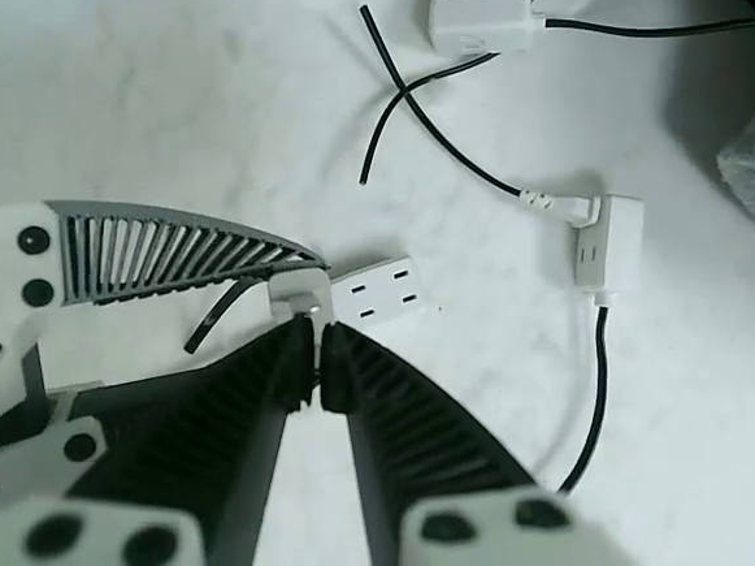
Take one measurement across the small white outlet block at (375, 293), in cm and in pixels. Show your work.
True size ≈ 2.7 cm
Endpoints: (366, 267), (385, 318)
Size in the image = √((385 − 366)² + (318 − 267)²) = 54 px
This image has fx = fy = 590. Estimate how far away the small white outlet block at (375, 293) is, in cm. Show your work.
Depth = focal length × true size / size in the image = 590 × 2.7 / 54 = 29.5 cm
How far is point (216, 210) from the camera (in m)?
0.290
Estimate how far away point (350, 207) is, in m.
0.300
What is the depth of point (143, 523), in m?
0.072
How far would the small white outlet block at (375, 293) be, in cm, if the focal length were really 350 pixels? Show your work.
Depth = focal length × true size / size in the image = 350 × 2.7 / 54 = 17.5 cm
